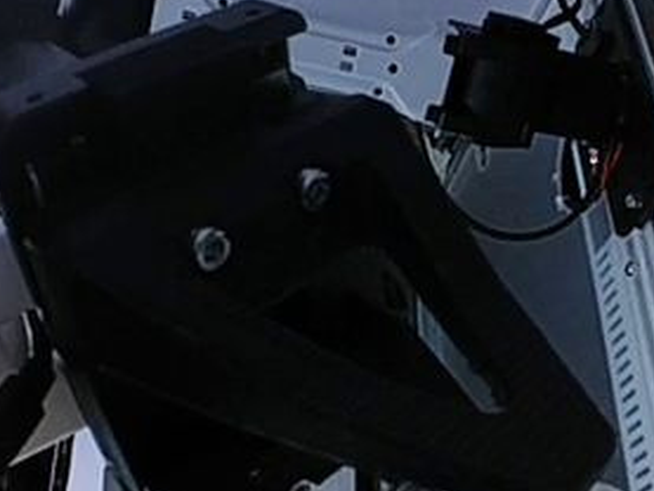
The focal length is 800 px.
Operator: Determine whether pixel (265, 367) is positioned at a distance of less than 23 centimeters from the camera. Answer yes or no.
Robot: Yes
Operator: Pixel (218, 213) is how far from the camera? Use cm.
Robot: Somewhere near 12.2 centimeters.
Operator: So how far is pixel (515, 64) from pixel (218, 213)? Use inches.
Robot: About 16.2 inches apart.
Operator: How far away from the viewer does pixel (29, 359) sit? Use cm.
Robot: About 14.3 centimeters.
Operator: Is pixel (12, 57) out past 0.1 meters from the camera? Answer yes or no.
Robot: Yes
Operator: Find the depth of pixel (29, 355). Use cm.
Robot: 14.4 centimeters from the camera.
